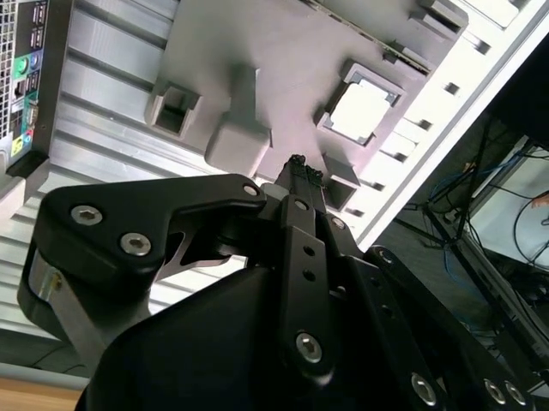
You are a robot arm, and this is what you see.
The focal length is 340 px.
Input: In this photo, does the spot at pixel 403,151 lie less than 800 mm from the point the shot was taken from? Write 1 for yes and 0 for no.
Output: 1
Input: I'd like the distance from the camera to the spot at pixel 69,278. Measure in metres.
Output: 0.072 m
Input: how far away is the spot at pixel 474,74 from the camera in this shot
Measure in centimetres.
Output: 31.1 cm
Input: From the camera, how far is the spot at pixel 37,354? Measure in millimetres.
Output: 1347 mm
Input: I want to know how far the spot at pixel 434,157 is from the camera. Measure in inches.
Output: 14.1 in
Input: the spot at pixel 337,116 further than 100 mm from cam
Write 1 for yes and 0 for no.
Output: 1
